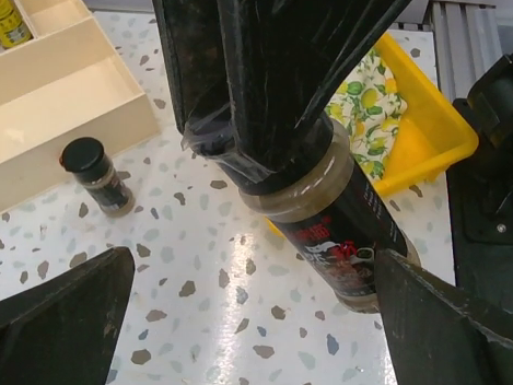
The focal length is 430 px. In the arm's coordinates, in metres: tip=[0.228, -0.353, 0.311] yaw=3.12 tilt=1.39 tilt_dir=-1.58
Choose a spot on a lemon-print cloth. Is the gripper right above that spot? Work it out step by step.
Lemon-print cloth: pixel (368, 103)
Where the gripper would land: (283, 378)
Error right in the picture ≈ 0.110 m
Error up in the picture ≈ 0.313 m
Picture right, in the arm's axes = (cos(yaw), sin(yaw)) = (cos(3.12), sin(3.12)) = (-1.000, 0.022)
Picture up, in the arm's axes = (-sin(yaw), cos(yaw)) = (-0.022, -1.000)
Move = error right * picture right + error up * picture up = 0.110 * (-1.000, 0.022) + 0.313 * (-0.022, -1.000) = (-0.117, -0.311) m
New position = tip + move = (0.228, -0.353) + (-0.117, -0.311) = (0.111, -0.664) m
Distance to move = sqrt((-0.117)^2 + (-0.311)^2) = 0.332 m
Lined up (within 0.02 m)? 0.332 >= 0.02, so no
